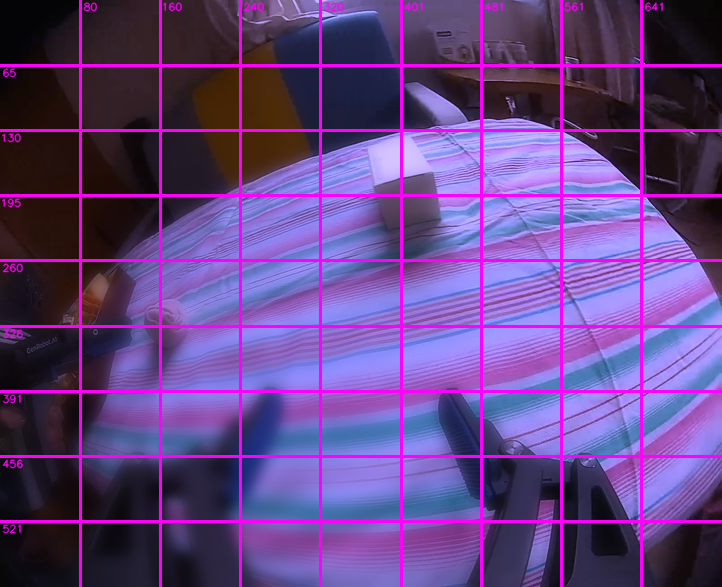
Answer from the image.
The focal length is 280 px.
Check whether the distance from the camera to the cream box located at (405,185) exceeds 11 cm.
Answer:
Yes.
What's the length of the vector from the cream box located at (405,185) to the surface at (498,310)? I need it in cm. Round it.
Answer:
~12 cm.
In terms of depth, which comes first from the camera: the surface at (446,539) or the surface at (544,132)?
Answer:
The surface at (446,539).
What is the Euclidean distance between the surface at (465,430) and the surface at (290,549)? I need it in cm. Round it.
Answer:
~12 cm.
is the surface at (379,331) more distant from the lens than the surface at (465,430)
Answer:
Yes.
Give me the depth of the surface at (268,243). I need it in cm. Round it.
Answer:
~30 cm.
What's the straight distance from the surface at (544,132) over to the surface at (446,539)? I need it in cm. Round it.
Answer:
~51 cm.
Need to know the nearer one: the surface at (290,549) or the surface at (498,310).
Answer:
The surface at (290,549).
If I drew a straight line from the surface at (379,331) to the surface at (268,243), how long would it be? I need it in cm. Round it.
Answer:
~19 cm.
